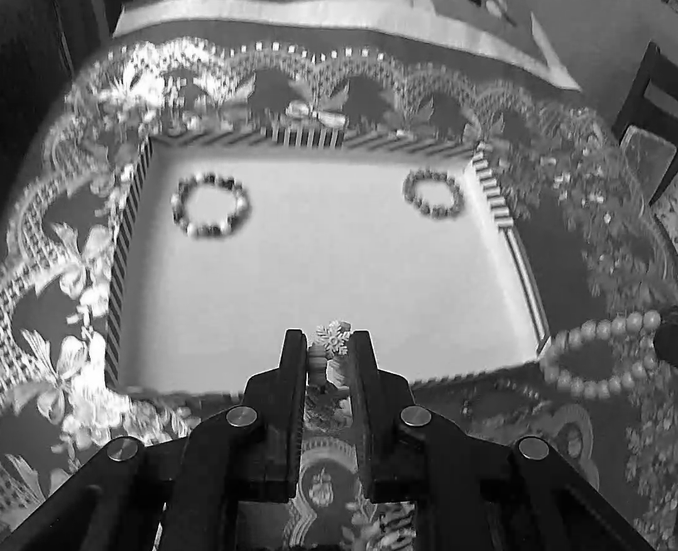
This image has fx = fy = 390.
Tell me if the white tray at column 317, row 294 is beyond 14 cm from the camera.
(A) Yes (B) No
(A) Yes
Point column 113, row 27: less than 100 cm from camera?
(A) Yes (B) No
(A) Yes
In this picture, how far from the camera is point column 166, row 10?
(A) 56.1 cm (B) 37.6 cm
(B) 37.6 cm
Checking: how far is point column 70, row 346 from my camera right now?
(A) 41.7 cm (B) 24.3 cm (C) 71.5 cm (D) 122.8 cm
(B) 24.3 cm
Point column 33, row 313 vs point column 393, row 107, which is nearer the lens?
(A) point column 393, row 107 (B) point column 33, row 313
(B) point column 33, row 313
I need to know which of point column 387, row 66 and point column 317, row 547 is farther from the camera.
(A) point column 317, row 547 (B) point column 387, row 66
(B) point column 387, row 66
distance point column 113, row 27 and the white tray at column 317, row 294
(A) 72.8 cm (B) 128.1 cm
(A) 72.8 cm
